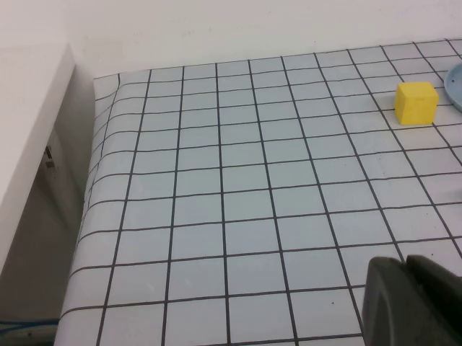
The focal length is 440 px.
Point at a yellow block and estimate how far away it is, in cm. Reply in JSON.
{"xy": [416, 101], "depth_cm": 48.5}
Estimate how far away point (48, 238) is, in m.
0.734
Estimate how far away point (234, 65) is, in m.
0.636
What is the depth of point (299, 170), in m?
0.450
